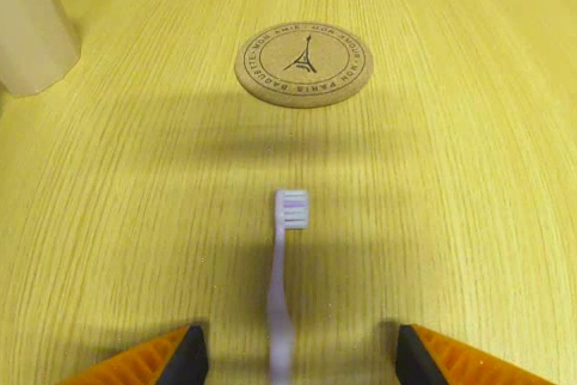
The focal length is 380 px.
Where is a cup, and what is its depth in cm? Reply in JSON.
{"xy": [4, 20], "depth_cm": 19.1}
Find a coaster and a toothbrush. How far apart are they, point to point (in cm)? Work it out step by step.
Coaster: at (307, 62), depth ≈ 25.3 cm
Toothbrush: at (290, 200), depth ≈ 19.2 cm
Gap across the image ≈ 10.2 cm
Depth gap = 25.3 - 19.2 = 6.1 cm
Straight-line distance = √(gap across the image² + depth gap²) = √(10.2² + 6.1²) = 11.9 cm
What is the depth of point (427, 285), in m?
0.17
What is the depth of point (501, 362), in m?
0.10
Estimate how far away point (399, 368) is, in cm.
13.5
